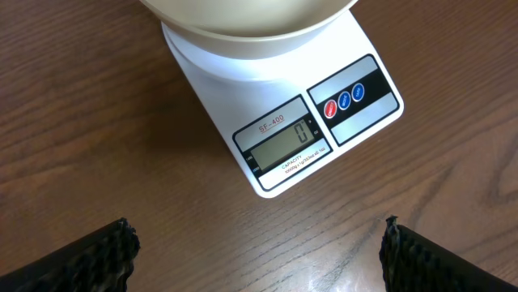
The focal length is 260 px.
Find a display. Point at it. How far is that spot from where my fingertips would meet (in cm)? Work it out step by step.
Where the fingertips would meet: pixel (258, 239), depth ≈ 9.5 cm
Display: pixel (295, 137), depth ≈ 21.7 cm
Ahead = object depth - fingertip depth = 21.7 - 9.5 = 12.2 cm
Right of the fingertips ≈ 2.9 cm
Down from the fingertips ≈ -4.1 cm
Total distance = sqrt(ahead^2 + right^2 + down^2) = sqrt(12.2^2 + 2.9^2 + (-4.1)^2) = 13.2 cm
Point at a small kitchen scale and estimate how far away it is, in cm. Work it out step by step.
Location: (297, 104)
Opposite edges: (210, 116), (359, 26)
Apparent span = sqrt((359 - 210)^2 + (116 - 26)^2) = 174 px
Actual span ≈ 14.9 cm
Distance = focal length * actual span / apparent span = 260 * 14.9 / 174 = 22.3 cm
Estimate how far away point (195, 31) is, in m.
0.133
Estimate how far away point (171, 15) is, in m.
0.188
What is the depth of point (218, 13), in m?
0.206
